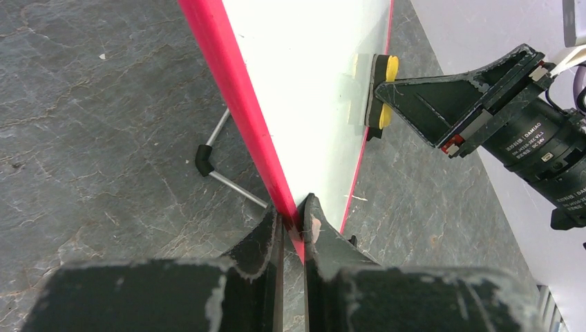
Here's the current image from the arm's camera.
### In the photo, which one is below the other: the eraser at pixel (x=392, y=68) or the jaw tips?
The jaw tips appear below the eraser at pixel (x=392, y=68) in the photo.

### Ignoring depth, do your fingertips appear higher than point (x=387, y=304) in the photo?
Yep.

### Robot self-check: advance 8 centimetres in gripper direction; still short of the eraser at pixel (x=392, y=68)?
Yep.

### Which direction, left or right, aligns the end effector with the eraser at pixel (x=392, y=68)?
Right, as far as I can tell.

